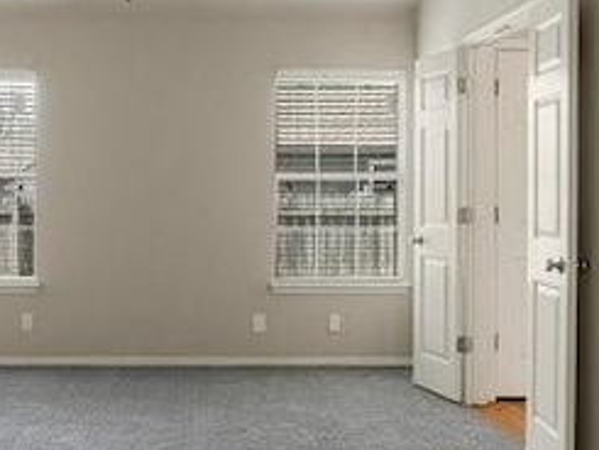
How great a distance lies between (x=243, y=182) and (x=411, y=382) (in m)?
1.75

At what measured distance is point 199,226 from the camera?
18.5 feet

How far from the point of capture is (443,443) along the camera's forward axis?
4033mm

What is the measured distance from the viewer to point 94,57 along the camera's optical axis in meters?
5.46

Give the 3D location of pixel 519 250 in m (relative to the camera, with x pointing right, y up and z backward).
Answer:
(1.30, -0.15, -5.07)

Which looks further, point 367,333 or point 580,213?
point 367,333

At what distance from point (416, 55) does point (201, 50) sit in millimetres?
1504

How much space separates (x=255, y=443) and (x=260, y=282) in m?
1.93

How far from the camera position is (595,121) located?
331cm

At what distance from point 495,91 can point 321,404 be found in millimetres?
2086

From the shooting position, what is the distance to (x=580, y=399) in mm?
3412

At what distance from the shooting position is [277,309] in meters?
5.72

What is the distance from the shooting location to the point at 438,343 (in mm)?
5081

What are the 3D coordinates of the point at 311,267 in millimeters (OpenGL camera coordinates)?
(65, -305, -5869)

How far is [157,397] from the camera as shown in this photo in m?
4.72

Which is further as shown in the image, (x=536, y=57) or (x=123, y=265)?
(x=123, y=265)

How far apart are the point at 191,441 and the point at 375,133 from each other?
2.84 m

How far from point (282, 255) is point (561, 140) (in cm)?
277

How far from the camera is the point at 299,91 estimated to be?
5764mm

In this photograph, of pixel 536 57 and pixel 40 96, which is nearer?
pixel 536 57

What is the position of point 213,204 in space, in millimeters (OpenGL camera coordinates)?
(-619, 149, -5627)
